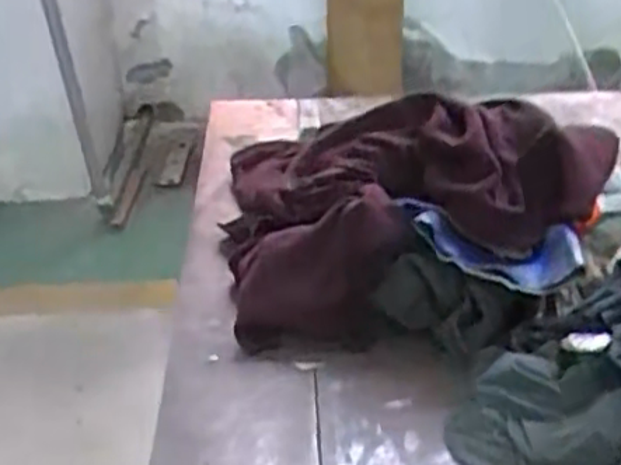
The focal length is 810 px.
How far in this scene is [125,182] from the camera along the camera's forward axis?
2.352 meters

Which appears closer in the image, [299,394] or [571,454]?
[571,454]

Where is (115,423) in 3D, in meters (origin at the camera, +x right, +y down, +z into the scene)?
(-0.350, 0.344, 1.475)

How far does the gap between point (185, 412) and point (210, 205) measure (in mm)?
299

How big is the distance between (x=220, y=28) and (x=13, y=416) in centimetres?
138.5

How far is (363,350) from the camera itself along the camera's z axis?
0.578m

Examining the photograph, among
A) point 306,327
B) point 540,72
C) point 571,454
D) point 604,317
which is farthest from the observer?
point 540,72

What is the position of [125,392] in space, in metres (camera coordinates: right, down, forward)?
(-0.333, 0.289, 1.475)

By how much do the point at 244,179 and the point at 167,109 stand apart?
4.741ft

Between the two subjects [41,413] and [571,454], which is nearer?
[571,454]

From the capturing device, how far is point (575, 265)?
55.7cm

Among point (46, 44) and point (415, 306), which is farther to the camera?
point (46, 44)

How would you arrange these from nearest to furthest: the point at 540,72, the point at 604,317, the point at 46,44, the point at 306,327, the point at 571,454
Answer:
the point at 571,454 < the point at 604,317 < the point at 306,327 < the point at 46,44 < the point at 540,72

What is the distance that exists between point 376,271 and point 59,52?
104.6cm

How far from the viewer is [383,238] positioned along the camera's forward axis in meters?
0.583

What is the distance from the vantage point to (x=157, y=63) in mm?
2198

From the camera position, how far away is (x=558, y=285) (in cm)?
56.4

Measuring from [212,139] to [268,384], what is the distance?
0.390m

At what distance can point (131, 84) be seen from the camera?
2.350 meters

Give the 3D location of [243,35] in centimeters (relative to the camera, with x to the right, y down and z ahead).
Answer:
(-22.2, -65.1, 269.8)

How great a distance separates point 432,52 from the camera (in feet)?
9.025

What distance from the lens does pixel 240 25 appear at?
2617 mm

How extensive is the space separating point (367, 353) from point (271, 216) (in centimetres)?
14.7
